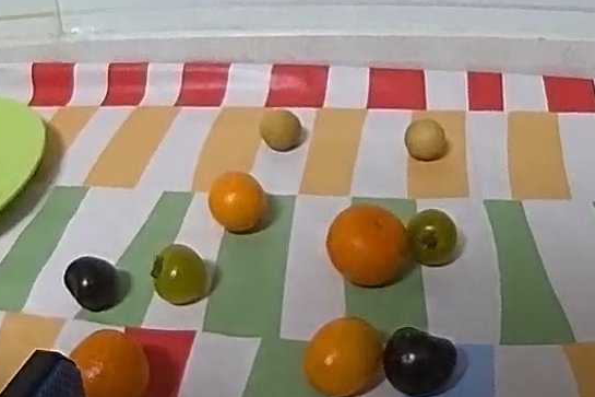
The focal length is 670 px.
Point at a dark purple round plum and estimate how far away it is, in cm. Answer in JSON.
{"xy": [419, 361], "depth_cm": 26.6}
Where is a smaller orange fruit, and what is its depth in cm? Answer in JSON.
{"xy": [343, 355], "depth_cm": 26.7}
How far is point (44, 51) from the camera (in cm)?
51.2
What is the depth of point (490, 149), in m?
0.445
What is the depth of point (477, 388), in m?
0.278
